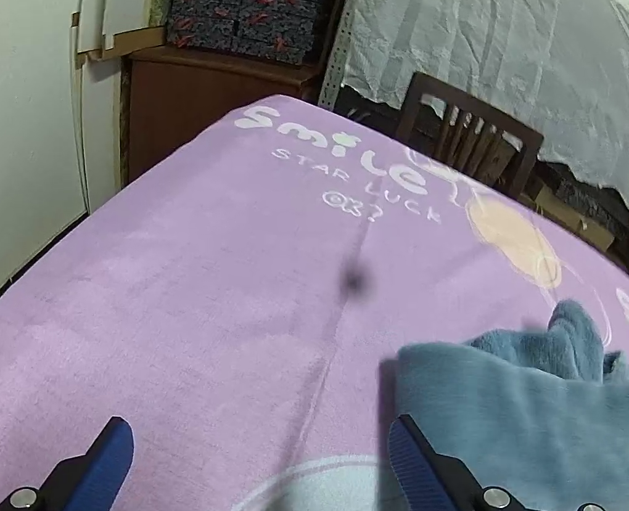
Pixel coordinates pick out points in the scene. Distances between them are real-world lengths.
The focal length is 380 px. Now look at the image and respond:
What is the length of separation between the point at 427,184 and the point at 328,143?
12.5cm

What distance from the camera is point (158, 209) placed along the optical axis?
0.265 meters

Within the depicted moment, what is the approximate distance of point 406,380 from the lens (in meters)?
0.195

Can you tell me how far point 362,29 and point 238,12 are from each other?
1.413 ft

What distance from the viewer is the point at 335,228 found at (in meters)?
0.310

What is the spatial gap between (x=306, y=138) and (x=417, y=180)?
13.7 centimetres

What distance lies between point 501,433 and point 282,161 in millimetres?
307

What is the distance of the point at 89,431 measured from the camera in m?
0.130

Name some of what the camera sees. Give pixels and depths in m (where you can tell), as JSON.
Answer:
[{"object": "sleeve", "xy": [600, 437]}, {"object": "dark wooden chair", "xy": [470, 135], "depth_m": 0.767}, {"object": "purple blanket", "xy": [168, 333], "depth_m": 0.186}, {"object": "white lace cloth", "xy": [538, 24]}]

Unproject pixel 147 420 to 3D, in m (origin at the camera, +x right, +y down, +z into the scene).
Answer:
(-0.074, 0.073, 0.146)

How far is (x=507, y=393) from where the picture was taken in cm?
17.9

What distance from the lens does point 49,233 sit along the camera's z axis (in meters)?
0.974

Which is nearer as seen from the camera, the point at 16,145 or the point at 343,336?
the point at 343,336

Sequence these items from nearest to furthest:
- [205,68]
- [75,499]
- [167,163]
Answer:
[75,499] < [167,163] < [205,68]

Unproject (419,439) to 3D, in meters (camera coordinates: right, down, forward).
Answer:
(0.031, 0.050, 0.094)

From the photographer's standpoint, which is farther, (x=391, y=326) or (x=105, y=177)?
(x=105, y=177)

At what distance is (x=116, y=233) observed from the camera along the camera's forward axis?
23.4 centimetres

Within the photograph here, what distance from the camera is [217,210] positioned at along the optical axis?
28.4cm
